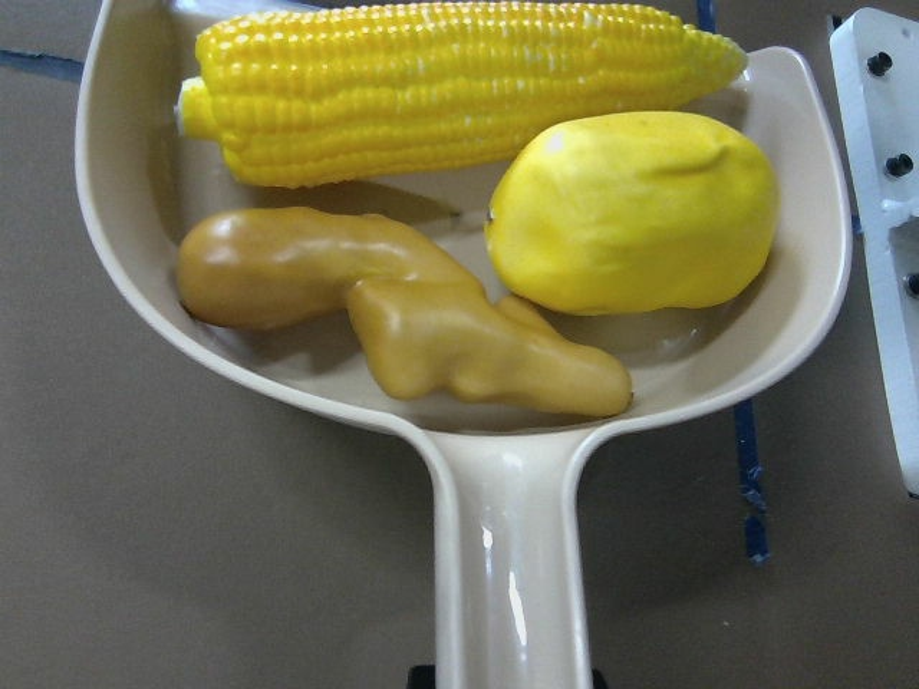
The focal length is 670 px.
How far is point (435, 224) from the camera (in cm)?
22.5
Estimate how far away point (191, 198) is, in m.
0.21
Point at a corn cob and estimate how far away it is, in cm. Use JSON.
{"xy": [320, 96], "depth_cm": 18.6}
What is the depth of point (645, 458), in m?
0.26
